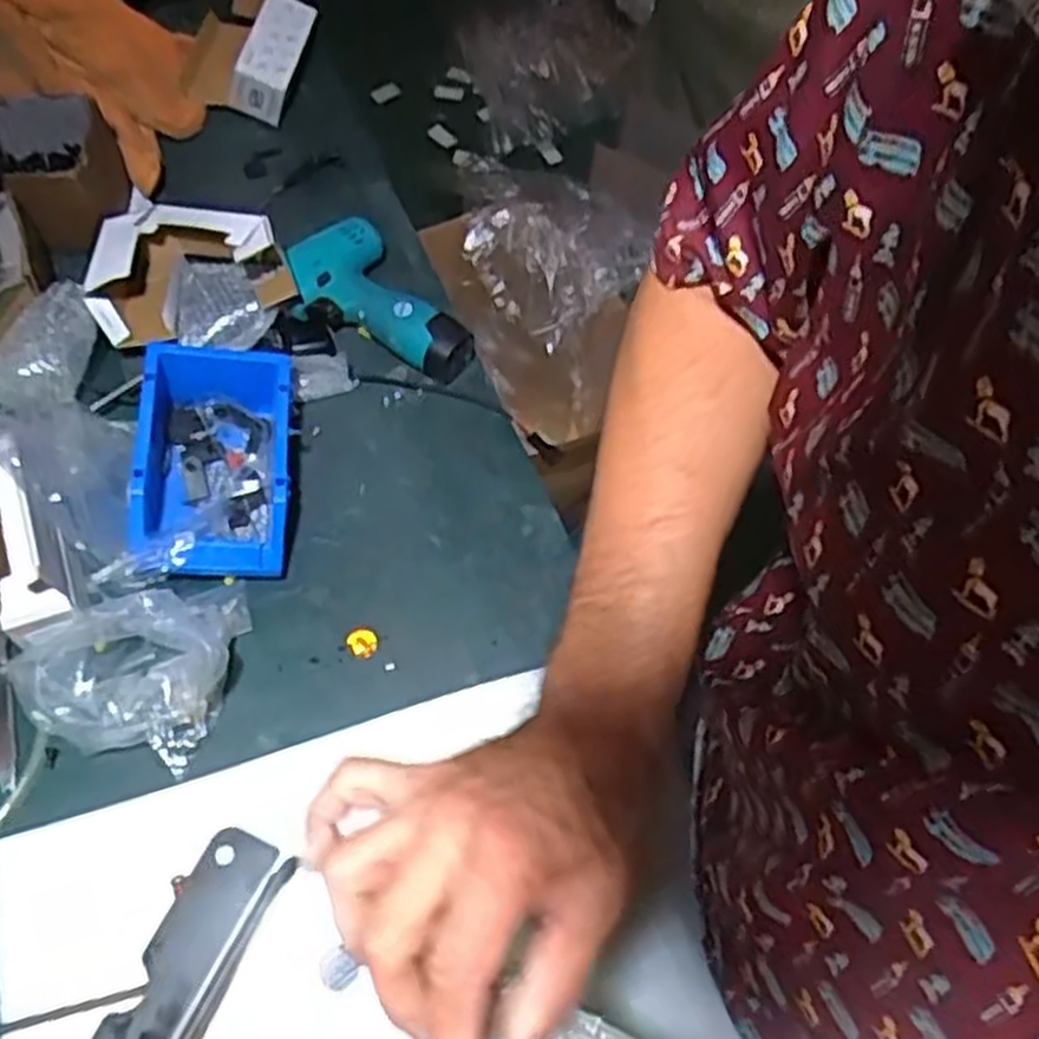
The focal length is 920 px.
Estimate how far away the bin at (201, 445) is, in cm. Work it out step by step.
Edges: (207, 348), (207, 576)
Physical size ≈ 18.7 cm
Size in pixels = 576 - 348 = 228 px
Depth = focal length * physical size / size in pixels = 920 * 18.7 / 228 = 75.5 cm
